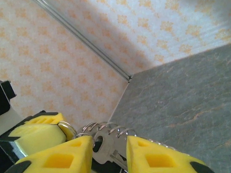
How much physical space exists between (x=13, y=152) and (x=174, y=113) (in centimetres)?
49.6

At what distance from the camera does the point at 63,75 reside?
2.768ft

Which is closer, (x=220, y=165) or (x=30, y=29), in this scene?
(x=220, y=165)

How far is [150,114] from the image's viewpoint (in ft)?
2.098

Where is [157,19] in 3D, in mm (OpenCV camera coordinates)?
(158, -252, 617)

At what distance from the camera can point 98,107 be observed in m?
0.929

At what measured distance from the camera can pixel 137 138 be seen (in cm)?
8.6

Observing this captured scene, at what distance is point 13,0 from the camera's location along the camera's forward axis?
751 mm

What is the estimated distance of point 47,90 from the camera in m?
0.793

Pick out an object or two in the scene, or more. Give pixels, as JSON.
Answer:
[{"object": "keyring", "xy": [69, 129]}, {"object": "silver key", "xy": [107, 152]}]

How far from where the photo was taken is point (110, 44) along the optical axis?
2.883ft

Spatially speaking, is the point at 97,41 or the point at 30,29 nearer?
the point at 30,29

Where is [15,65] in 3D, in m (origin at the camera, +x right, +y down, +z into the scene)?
(-0.456, -0.097, 0.730)

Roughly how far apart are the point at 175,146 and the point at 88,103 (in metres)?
0.536

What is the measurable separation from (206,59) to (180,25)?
0.497 feet

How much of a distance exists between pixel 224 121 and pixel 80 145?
0.440 meters

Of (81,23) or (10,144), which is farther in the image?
(81,23)

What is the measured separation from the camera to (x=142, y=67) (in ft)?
2.973
